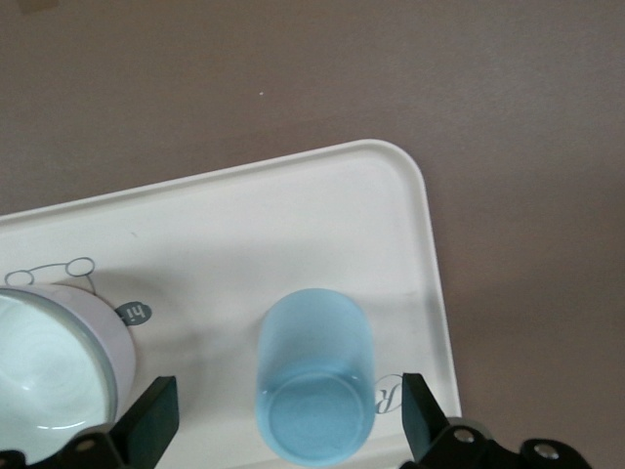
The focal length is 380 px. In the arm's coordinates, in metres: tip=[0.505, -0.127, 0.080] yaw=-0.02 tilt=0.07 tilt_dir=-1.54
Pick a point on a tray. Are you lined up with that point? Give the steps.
Tray: pixel (193, 254)
Going straight down, the gripper lands at: (291, 381)
Error right in the picture ≈ -0.068 m
Error up in the picture ≈ 0.040 m
Picture right, in the arm's axes = (cos(yaw), sin(yaw)) = (cos(-0.02), sin(-0.02)) = (1.000, -0.020)
Picture up, in the arm's axes = (-sin(yaw), cos(yaw)) = (0.020, 1.000)
Move = error right · picture right + error up · picture up = -0.068 · (1.000, -0.020) + 0.040 · (0.020, 1.000) = (-0.067, 0.041) m
New position = tip + move = (0.505, -0.127) + (-0.067, 0.041) = (0.438, -0.086) m
Distance to move = √((-0.067)² + 0.041²) = 0.079 m
Lined up (within 0.02 m)? 0.079 ≥ 0.02, so no
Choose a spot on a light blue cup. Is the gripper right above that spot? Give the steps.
Light blue cup: pixel (315, 405)
Going straight down, the gripper lands at: (291, 381)
Error right in the picture ≈ 0.010 m
Error up in the picture ≈ -0.009 m
Picture right, in the arm's axes = (cos(yaw), sin(yaw)) = (cos(-0.02), sin(-0.02)) = (1.000, -0.020)
Picture up, in the arm's axes = (-sin(yaw), cos(yaw)) = (0.020, 1.000)
Move = error right · picture right + error up · picture up = 0.010 · (1.000, -0.020) + (-0.009) · (0.020, 1.000) = (0.010, -0.009) m
New position = tip + move = (0.505, -0.127) + (0.010, -0.009) = (0.515, -0.136) m
Distance to move = √(0.010² + (-0.009)²) = 0.013 m
Lined up (within 0.02 m)? 0.013 < 0.02, so yes
